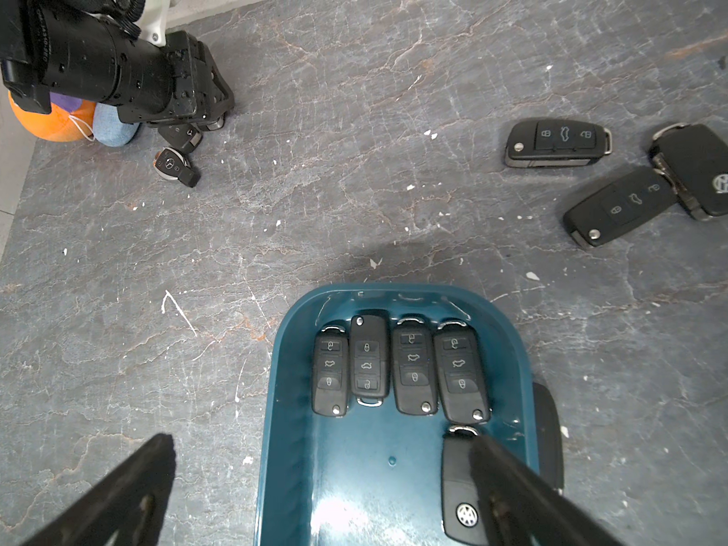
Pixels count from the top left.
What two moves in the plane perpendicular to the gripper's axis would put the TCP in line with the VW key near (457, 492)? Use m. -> To line the gripper up with the VW key near (457, 492) in its own frame, it should move 0.089 m right and 0.132 m down.
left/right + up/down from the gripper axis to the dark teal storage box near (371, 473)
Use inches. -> The sideways and vertical offset from the gripper's axis to the dark teal storage box near (371, 473) is 1.4 in right and 6.2 in down.
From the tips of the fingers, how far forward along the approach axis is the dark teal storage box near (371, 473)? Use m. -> The fingertips would come level with the dark teal storage box near (371, 473) after a forward move of 0.092 m.
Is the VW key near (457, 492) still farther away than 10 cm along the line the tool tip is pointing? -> no
